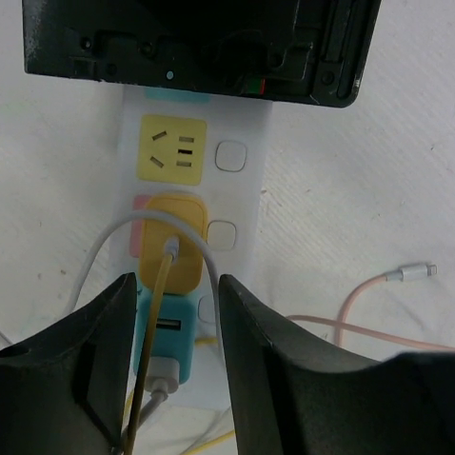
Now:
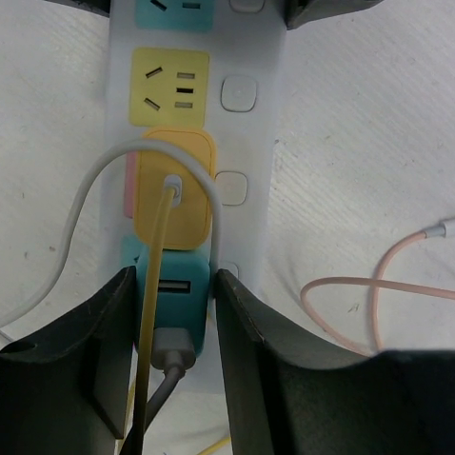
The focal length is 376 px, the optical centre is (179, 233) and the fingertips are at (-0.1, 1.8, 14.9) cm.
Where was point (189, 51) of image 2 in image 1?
[190, 119]
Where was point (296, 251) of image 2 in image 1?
[276, 286]
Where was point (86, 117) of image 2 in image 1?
[100, 161]
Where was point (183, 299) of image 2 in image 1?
[175, 335]
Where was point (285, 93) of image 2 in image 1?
[271, 151]
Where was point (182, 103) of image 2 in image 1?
[182, 162]
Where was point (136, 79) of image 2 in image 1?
[144, 140]
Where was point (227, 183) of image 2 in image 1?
[219, 231]
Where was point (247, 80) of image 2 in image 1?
[238, 145]
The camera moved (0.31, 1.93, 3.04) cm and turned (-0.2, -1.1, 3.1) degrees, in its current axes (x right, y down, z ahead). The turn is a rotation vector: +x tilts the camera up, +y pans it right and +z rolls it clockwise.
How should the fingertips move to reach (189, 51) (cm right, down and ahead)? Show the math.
Match in image 1: (190, 119)
Lens distortion: small
With the camera's turn undone = (190, 119) rotated by (0.2, 1.1, -3.1) degrees = (191, 117)
Parallax in y = 117 - 51 = 66 px
Pixels from centre = 117 - 233 = -116 px
Depth = (focal length * move down - pixels from centre * move ahead) / parallax = (376 * 1.93 - (-116) * 3.04) / 66 = (725.68 - (-352.64)) / 66 = 1078.32 / 66 = 16.3 cm
Right of the camera = (x - centre x) * depth / focal length = (189 - 179) * 16.3 / 376 = 0.4 cm
Down from the camera = (y - centre y) * depth / focal length = (51 - 233) * 16.3 / 376 = -7.9 cm
Offset = (right, down, depth) - fingertips = (0.4, -7.9, 16.3) - (-0.1, 1.8, 14.9) = (0.5, -9.7, 1.4) cm
Between the fingers? no
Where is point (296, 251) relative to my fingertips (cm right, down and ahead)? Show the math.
Match in image 1: (276, 286)
Lens distortion: small
With the camera's turn undone = (276, 286) rotated by (0.2, 1.1, -3.1) degrees = (286, 279)
Parallax in y = 279 - 251 = 28 px
Pixels from centre = 279 - 233 = 46 px
Depth = (focal length * move down - pixels from centre * move ahead) / parallax = (376 * 1.93 - 46 * 3.04) / 28 = (725.68 - 139.84) / 28 = 585.84 / 28 = 20.9 cm
Right of the camera = (x - centre x) * depth / focal length = (296 - 179) * 20.9 / 376 = 6.5 cm
Down from the camera = (y - centre y) * depth / focal length = (251 - 233) * 20.9 / 376 = 1.0 cm
Offset = (right, down, depth) - fingertips = (6.5, 1.0, 20.9) - (-0.1, 1.8, 14.9) = (6.6, -0.8, 6.0) cm
Between the fingers? no
